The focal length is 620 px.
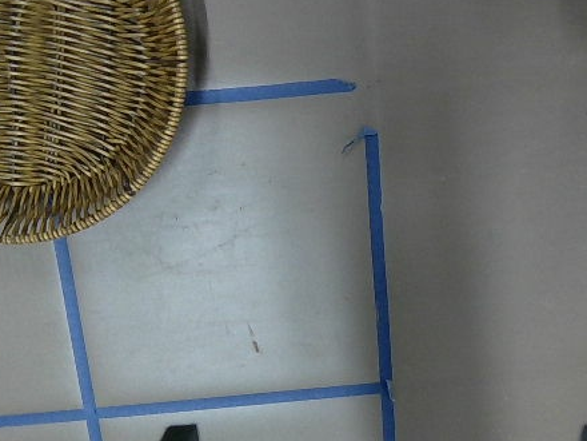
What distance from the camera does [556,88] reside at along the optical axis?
44.1 centimetres

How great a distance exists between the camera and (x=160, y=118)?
0.42 m

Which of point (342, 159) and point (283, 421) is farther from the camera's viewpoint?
point (283, 421)

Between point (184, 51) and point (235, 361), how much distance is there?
0.23 metres

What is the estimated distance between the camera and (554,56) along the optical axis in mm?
437

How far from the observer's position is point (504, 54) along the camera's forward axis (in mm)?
438

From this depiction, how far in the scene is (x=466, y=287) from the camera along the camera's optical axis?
0.47 m

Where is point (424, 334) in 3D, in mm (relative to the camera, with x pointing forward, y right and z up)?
(478, 103, -89)

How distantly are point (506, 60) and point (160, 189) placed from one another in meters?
0.27

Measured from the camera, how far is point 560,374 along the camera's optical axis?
48.2cm

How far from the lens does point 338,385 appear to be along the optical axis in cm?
48.7

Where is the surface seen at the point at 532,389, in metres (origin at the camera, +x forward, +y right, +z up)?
(0.485, 0.193, -0.136)

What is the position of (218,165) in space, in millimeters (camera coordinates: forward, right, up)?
(456, -55, 40)

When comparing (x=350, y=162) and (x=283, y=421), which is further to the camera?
(x=283, y=421)

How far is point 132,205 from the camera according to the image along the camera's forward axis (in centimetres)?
46.3

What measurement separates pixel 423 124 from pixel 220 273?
187mm

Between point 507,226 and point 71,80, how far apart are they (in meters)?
0.33

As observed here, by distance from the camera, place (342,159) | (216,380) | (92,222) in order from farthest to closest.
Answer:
(216,380) → (342,159) → (92,222)

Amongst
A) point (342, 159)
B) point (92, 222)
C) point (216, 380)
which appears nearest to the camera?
point (92, 222)

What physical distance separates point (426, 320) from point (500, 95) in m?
0.18

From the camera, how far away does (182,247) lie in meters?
0.47

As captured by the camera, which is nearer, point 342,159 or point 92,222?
point 92,222

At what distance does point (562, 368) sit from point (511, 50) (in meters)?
0.25
